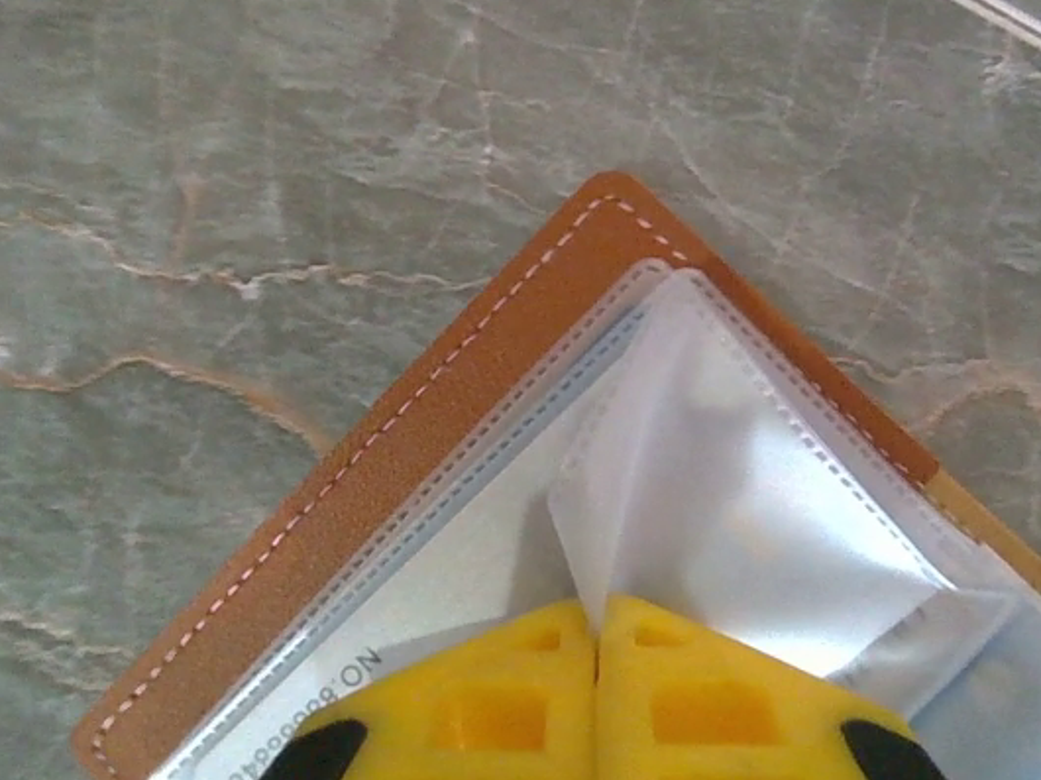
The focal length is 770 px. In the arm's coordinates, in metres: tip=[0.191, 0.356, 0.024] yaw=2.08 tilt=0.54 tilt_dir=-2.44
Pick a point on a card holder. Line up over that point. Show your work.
Card holder: pixel (387, 415)
Spot straight below the gripper: (611, 618)
Gap right in the image ≈ -0.032 m
Gap up in the image ≈ 0.027 m
Image right, in the arm's axes = (cos(yaw), sin(yaw)) = (cos(2.08), sin(2.08)) = (-0.487, 0.873)
Image up, in the arm's axes = (-sin(yaw), cos(yaw)) = (-0.873, -0.487)
Move = gap right * image right + gap up * image up = -0.032 * (-0.487, 0.873) + 0.027 * (-0.873, -0.487) = (-0.008, -0.041) m
Target = tip + move = (0.191, 0.356) + (-0.008, -0.041) = (0.183, 0.315) m
Distance to move = sqrt((-0.008)^2 + (-0.041)^2) = 0.042 m
Already lined up (within 0.02 m)? 0.042 >= 0.02, so no
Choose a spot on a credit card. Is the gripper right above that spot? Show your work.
Credit card: pixel (446, 570)
Spot straight below the gripper: (611, 618)
Gap right in the image ≈ -0.022 m
Gap up in the image ≈ 0.006 m
Image right, in the arm's axes = (cos(yaw), sin(yaw)) = (cos(2.08), sin(2.08)) = (-0.487, 0.873)
Image up, in the arm's axes = (-sin(yaw), cos(yaw)) = (-0.873, -0.487)
Move = gap right * image right + gap up * image up = -0.022 * (-0.487, 0.873) + 0.006 * (-0.873, -0.487) = (0.005, -0.022) m
Target = tip + move = (0.191, 0.356) + (0.005, -0.022) = (0.196, 0.334) m
Distance to move = sqrt(0.005^2 + (-0.022)^2) = 0.023 m
Lined up (within 0.02 m)? 0.023 >= 0.02, so no
